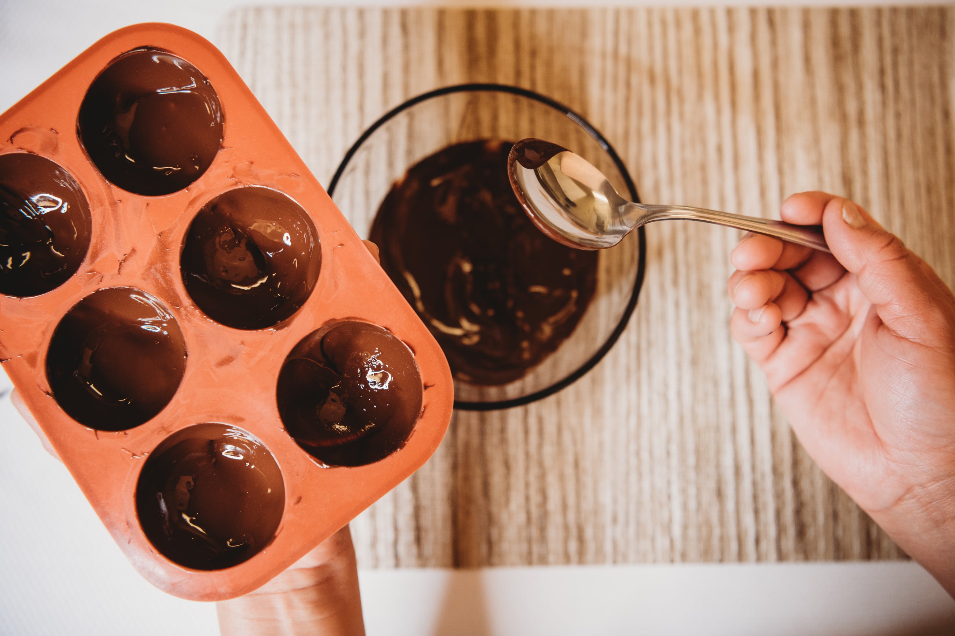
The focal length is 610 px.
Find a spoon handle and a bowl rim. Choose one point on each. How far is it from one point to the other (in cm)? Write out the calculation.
Spoon handle: at (738, 223), depth ≈ 27.1 cm
Bowl rim: at (626, 180), depth ≈ 29.8 cm
Difference in the image plane ≈ 5.1 cm
Depth difference = 29.8 - 27.1 = 2.7 cm
Total distance = √(difference in the image plane² + depth difference²) = √(5.1² + 2.7²) = 5.8 cm
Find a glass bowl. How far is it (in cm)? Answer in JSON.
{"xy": [503, 124], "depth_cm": 32.7}
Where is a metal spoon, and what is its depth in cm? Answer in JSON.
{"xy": [602, 208], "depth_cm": 28.6}
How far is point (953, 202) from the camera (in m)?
0.361
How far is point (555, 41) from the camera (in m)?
0.357
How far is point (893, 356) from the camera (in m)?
0.283
